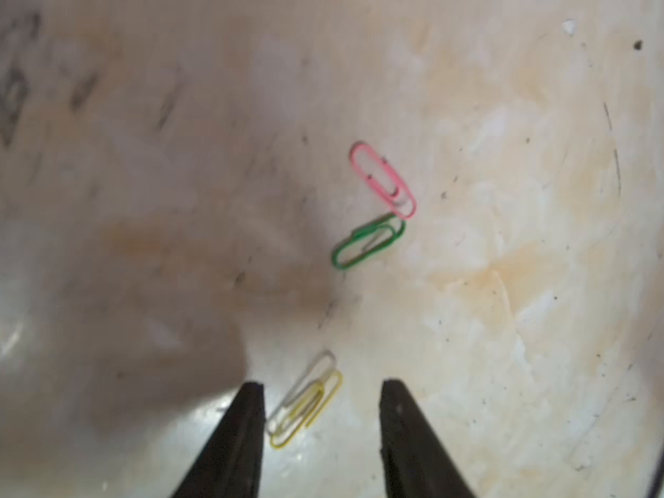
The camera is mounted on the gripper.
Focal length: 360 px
The gripper needs to line up with the green paperclip located at [376, 228]; what side-to-side move does that take? Answer in inches. Number only. Count left as positive. Answer: -0.7
With 0.8 inches more along my pointing direction, would I still be short of the green paperclip located at [376, 228]? Answer yes or no. Answer: yes
